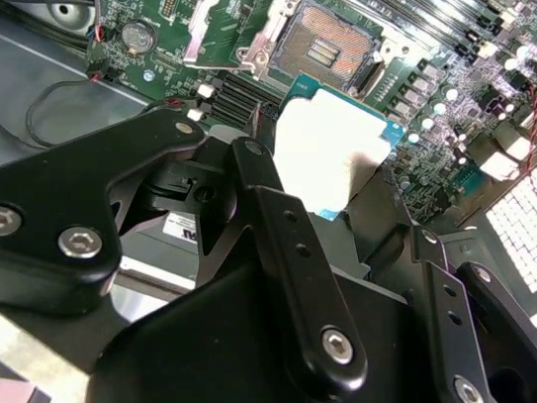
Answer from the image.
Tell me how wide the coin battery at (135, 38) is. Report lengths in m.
0.022 m.
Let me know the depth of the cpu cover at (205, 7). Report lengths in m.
0.199 m.
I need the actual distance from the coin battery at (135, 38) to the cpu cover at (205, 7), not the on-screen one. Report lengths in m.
0.083 m.
